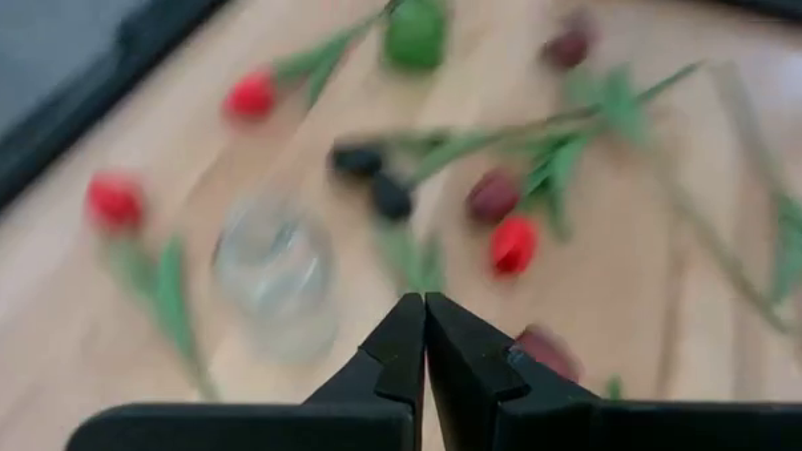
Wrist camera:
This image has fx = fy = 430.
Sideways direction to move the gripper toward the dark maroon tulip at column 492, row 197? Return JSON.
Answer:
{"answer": "right"}
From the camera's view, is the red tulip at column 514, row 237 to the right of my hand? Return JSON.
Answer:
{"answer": true}
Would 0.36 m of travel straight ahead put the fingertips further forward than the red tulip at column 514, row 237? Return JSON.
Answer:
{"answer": true}
